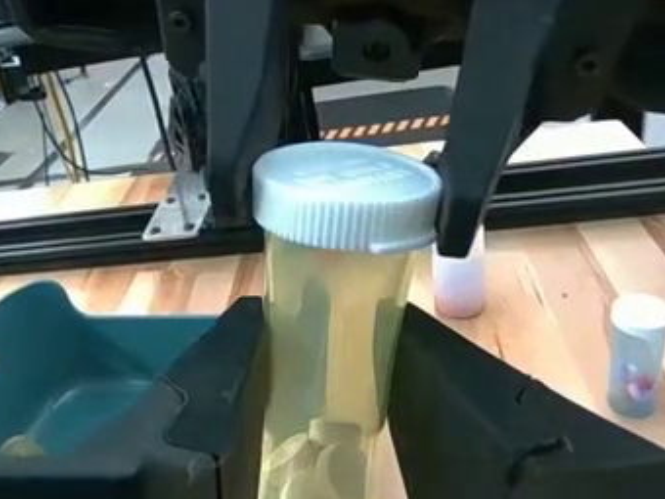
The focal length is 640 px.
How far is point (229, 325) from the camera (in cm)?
9.3
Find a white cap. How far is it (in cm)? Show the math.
Position in the image: (347, 196)
Edges: (255, 188), (436, 206)
Apparent span = sqrt((436 - 255)^2 + (206 - 188)^2) = 182 px
Physical span: about 2.4 cm
Distance from the camera = focal length * physical span / apparent span = 640 * 2.4 / 182 = 8.4 cm
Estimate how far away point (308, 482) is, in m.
0.096
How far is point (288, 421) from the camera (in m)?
0.094
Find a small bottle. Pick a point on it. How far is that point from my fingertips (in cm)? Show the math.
Where the fingertips would meet: pixel (326, 326), depth: about 11.0 cm
Small bottle: pixel (460, 280), depth: about 39.8 cm
Ahead = object depth - fingertip depth = 39.8 - 11.0 = 28.8 cm
Right of the fingertips: about 11.1 cm
Down from the fingertips: about 2.2 cm
Total distance = sqrt(ahead^2 + right^2 + down^2) = sqrt(28.8^2 + 11.1^2 + 2.2^2) = 30.9 cm
